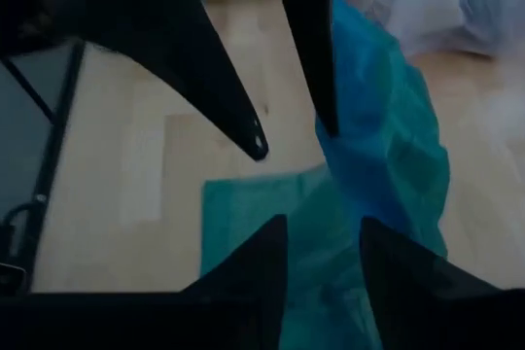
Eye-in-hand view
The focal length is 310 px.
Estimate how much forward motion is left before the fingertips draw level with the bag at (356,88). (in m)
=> The approach-axis offset between the TCP and the bag at (356,88) is 0.034 meters.
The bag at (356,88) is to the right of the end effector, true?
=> Yes
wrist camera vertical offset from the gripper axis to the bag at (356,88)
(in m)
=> On the wrist cam picture, the bag at (356,88) is away from where the fingers aim, vertically, by 0.044 meters up.
